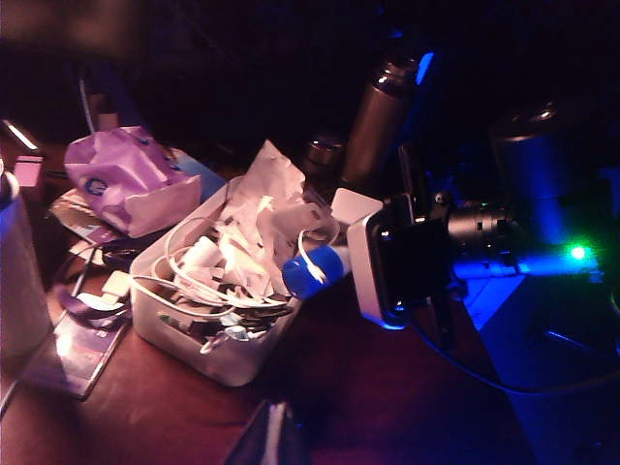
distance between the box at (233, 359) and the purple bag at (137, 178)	235 millimeters
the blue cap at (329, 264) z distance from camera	370 millimeters
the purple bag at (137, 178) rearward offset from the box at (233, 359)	85 millimeters
